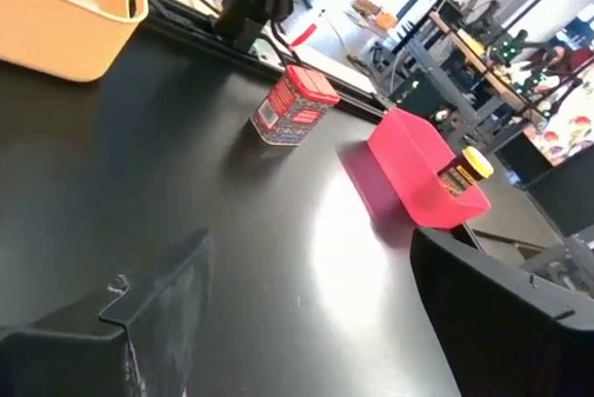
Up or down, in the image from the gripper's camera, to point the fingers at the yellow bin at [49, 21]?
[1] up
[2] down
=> [1] up
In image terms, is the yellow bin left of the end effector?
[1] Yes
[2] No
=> [1] Yes
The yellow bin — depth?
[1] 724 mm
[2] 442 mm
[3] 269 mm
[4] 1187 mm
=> [3] 269 mm
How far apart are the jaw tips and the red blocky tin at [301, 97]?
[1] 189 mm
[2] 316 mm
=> [2] 316 mm
